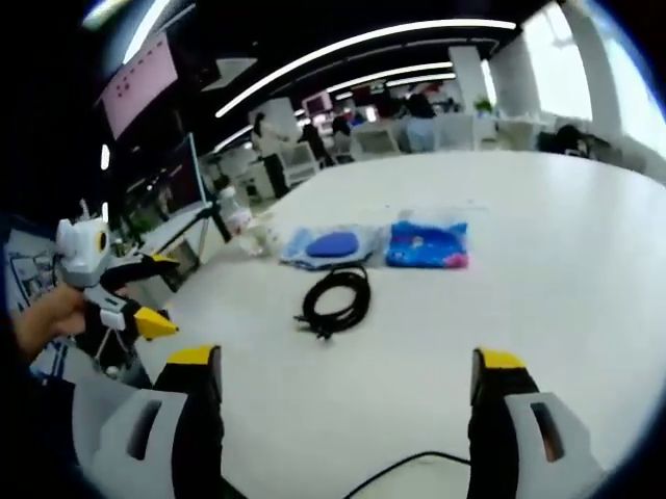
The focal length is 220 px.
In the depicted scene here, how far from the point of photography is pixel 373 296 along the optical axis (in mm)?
302

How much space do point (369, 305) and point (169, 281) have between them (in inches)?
67.04

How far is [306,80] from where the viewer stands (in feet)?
14.12

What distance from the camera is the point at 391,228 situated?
35.2 centimetres

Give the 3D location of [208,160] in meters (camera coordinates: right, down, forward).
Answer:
(-3.466, -2.395, 4.547)

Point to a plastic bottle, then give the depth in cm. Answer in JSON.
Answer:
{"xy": [236, 222], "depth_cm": 46.9}

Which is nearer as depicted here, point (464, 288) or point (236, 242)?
point (464, 288)

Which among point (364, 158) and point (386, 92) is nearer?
point (364, 158)

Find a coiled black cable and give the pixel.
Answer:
[336,301]

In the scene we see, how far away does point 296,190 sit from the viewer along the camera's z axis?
3.079ft

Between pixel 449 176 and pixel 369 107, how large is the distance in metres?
2.96

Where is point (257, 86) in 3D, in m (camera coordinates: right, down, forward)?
(-1.834, -3.570, 3.452)

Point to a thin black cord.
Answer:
[393, 467]

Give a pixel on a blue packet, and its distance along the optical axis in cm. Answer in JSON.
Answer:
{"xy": [428, 245], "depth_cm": 33.6}

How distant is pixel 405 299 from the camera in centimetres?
27.9

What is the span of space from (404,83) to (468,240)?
5.80 m

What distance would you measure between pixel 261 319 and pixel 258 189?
14.520 ft

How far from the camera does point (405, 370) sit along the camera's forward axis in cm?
19.9

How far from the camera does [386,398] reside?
17.9 centimetres

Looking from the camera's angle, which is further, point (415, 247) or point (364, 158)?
point (364, 158)

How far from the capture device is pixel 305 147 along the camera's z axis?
2.54 meters
